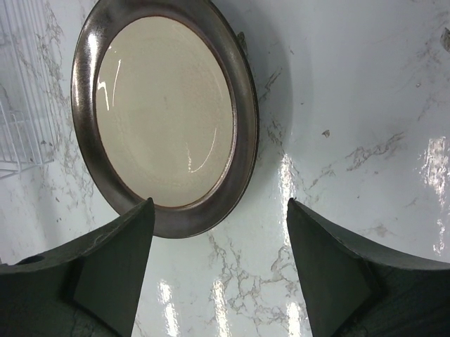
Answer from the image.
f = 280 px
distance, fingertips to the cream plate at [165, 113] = 5.5 inches.
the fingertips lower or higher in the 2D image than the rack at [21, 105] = Lower.
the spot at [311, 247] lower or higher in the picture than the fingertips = Lower.
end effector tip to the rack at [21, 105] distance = 17.2 inches.
